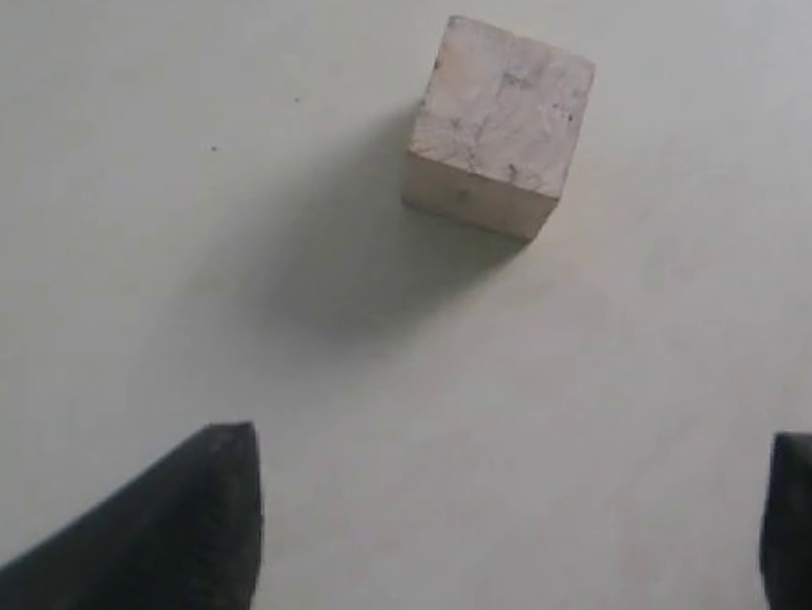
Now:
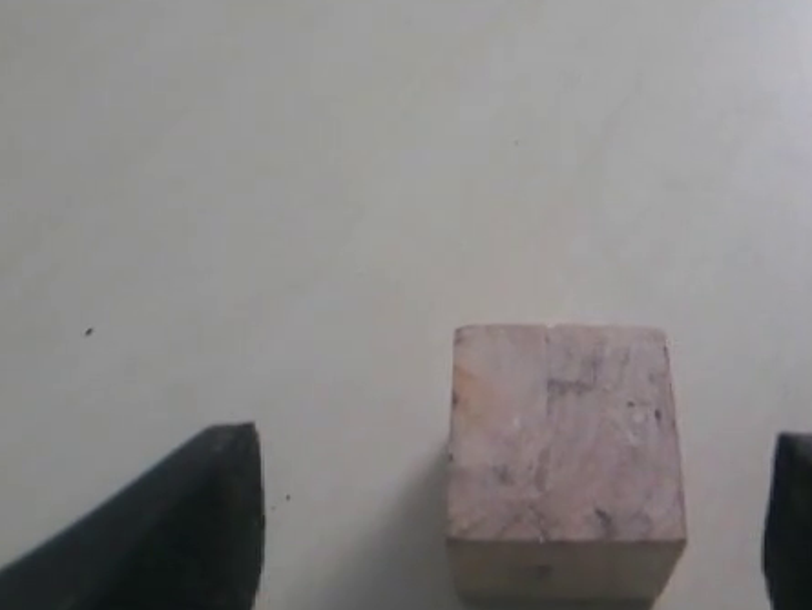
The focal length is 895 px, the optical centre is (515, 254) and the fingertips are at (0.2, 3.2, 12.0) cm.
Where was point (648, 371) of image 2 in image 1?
[574, 88]
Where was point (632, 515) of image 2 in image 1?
[531, 175]
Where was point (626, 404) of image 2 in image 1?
[552, 105]
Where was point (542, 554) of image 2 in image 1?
[467, 181]
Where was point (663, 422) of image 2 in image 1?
[572, 124]
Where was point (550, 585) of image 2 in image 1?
[465, 208]
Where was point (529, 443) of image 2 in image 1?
[479, 109]
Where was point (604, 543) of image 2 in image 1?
[508, 185]
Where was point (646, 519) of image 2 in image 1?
[539, 180]
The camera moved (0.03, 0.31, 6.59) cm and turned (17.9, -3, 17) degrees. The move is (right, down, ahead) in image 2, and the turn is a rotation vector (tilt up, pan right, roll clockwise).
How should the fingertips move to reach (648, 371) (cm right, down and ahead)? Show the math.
Same point in image 1: (574, 88)
Lens distortion: small
Without the rotation = (574, 88) rotated by (-17.9, 3, -17) degrees = (610, 349)
Shift in x = 610 - 648 = -38 px
Pixels from centre = 610 - 515 = 95 px
Depth = (focal length * move right - pixels from centre * move ahead) / shift = (895 * 0.03 - 95 * 6.59) / (-38) = (26.85 - 626.05) / (-38) = -599.2 / (-38) = 15.8 cm
Right of the camera = (x - centre x) * depth / focal length = (648 - 515) * 15.8 / 895 = 2.3 cm
Down from the camera = (y - centre y) * depth / focal length = (371 - 254) * 15.8 / 895 = 2.1 cm
Offset = (right, down, depth) - fingertips = (2.3, 2.1, 15.8) - (0.2, 3.2, 12.0) = (2.1, -1.1, 3.8) cm
Would closing now pinch that exact spot? no
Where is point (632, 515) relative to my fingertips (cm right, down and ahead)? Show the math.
Same point in image 1: (531, 175)
Lens distortion: small
Without the rotation = (531, 175) rotated by (-17.9, 3, -17) degrees = (596, 446)
Shift in y = 446 - 515 = -69 px
Pixels from centre = 446 - 254 = 192 px
Depth = (focal length * move down - pixels from centre * move ahead) / shift = (895 * 0.31 - 192 * 6.59) / (-69) = (277.45 - 1265.28) / (-69) = -987.83 / (-69) = 14.3 cm
Right of the camera = (x - centre x) * depth / focal length = (632 - 515) * 14.3 / 895 = 1.9 cm
Down from the camera = (y - centre y) * depth / focal length = (515 - 254) * 14.3 / 895 = 4.2 cm
Offset = (right, down, depth) - fingertips = (1.9, 4.2, 14.3) - (0.2, 3.2, 12.0) = (1.7, 1.0, 2.3) cm
Would closing now pinch that exact spot? no
